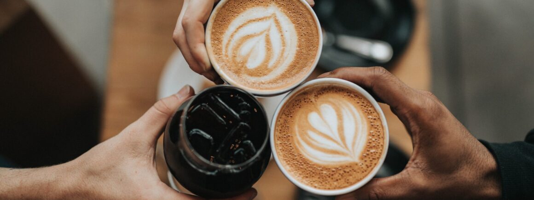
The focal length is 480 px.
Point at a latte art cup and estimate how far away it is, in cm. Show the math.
Position in the image: (329, 83)
Endpoints: (325, 77), (333, 195)
Size in pixels = √((333 - 325)² + (195 - 77)²) = 118 px
True size ≈ 9.0 cm
Depth = focal length · true size / size in pixels = 480 · 9.0 / 118 = 36.6 cm
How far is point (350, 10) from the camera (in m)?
0.52
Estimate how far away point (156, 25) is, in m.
0.52
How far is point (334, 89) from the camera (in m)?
0.38
